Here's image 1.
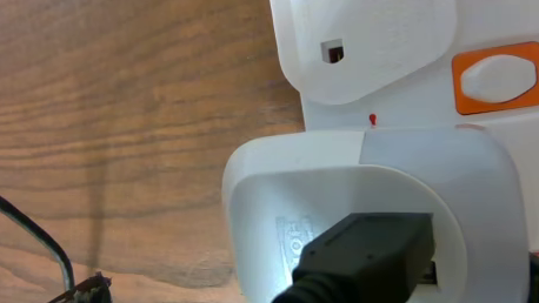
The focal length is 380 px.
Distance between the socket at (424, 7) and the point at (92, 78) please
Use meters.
0.158 m

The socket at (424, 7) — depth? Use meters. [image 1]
0.091 m

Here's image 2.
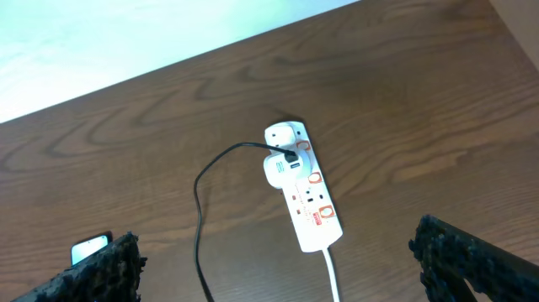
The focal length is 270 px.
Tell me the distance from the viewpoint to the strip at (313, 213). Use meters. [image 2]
0.410 m

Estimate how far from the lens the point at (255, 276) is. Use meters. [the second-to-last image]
0.094 m

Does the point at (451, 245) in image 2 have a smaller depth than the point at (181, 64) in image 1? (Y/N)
Y

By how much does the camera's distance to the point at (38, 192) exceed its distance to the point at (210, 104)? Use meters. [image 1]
0.064 m

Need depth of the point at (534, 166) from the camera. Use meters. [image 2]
0.400 m

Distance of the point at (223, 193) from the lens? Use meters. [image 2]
0.468 m

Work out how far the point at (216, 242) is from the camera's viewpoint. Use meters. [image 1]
0.172 m

